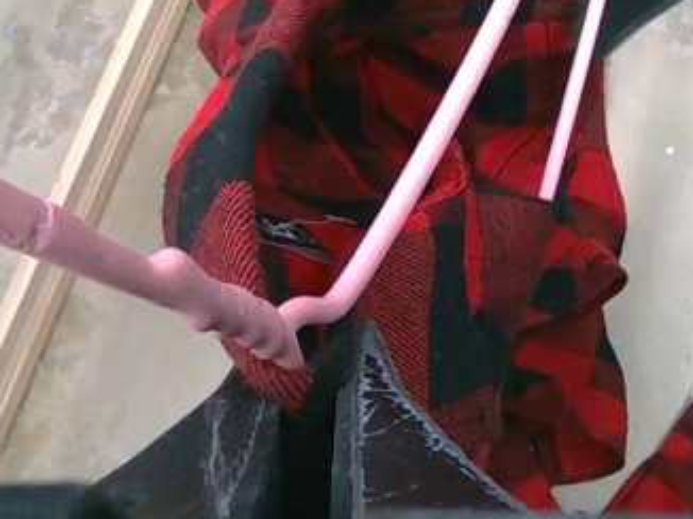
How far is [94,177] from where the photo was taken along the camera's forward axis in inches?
20.51

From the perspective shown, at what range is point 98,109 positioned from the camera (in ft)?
1.674

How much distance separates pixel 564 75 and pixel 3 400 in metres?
0.404

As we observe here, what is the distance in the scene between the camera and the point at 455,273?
0.184m

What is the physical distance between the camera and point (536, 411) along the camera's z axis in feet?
1.432

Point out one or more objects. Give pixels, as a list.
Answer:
- shirt [294, 90]
- hanger [464, 79]

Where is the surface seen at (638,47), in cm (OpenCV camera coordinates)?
(18.4, -13.3, 50.7)

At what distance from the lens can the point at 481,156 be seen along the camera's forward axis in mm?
208

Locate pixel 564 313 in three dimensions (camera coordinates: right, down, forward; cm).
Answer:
(11.5, 2.8, 43.6)

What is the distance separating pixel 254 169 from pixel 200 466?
5.7cm

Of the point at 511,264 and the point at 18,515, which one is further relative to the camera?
the point at 511,264

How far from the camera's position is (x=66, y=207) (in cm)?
50.3

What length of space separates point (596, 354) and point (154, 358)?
25.8 cm

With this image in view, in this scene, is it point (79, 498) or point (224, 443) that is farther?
point (224, 443)

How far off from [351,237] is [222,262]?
46 mm

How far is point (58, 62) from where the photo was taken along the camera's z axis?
57.9cm

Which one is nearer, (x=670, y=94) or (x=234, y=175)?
(x=234, y=175)

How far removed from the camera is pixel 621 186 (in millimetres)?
486
